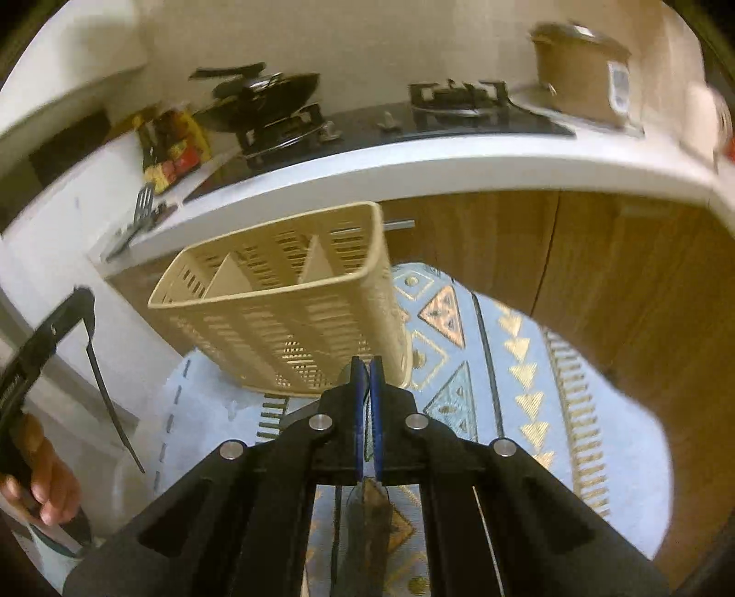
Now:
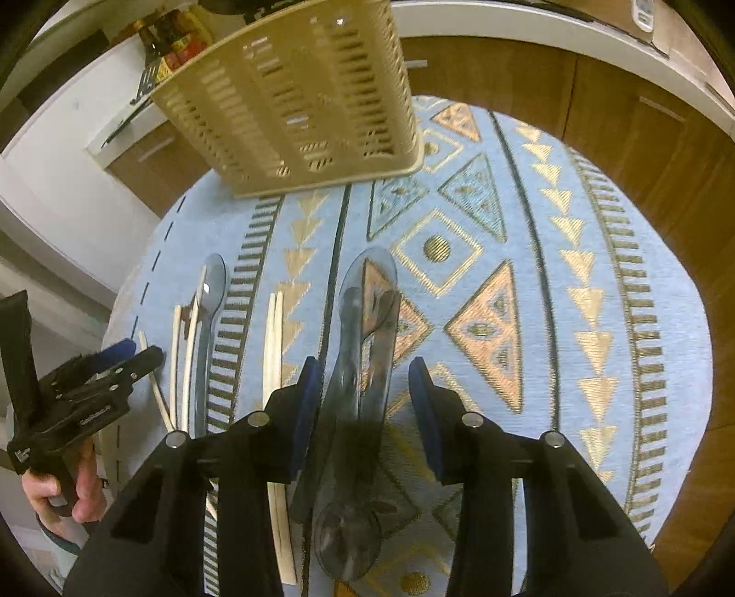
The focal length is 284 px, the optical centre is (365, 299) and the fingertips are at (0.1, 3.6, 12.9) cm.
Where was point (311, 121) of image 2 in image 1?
[308, 361]
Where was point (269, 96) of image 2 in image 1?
[270, 343]
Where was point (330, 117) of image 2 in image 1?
[326, 363]
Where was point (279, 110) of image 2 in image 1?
[279, 352]
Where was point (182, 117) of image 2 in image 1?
[186, 331]
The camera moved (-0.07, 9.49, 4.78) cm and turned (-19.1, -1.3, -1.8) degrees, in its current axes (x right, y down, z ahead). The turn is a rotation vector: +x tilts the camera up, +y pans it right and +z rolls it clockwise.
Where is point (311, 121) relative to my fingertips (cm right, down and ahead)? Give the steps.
Match in image 1: (308, 361)
Lens distortion: too large to triangulate
Depth ≈ 15.9 cm
Right of the camera ≈ -3.6 cm
Down from the camera ≈ -11.8 cm
From the fingertips = (right, down, depth) - fingertips = (-3.6, -11.8, 15.9) - (0.1, 3.6, 12.9) = (-3.7, -15.4, 3.0) cm
If I closed now, would that point be between the fingertips? no
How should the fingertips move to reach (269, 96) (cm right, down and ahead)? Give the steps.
Match in image 1: (270, 343)
Lens distortion: too large to triangulate
Depth ≈ 13.8 cm
Right of the camera ≈ -6.1 cm
Down from the camera ≈ -12.8 cm
From the fingertips = (right, down, depth) - fingertips = (-6.1, -12.8, 13.8) - (0.1, 3.6, 12.9) = (-6.2, -16.4, 0.9) cm
If I closed now, would that point be between the fingertips? no
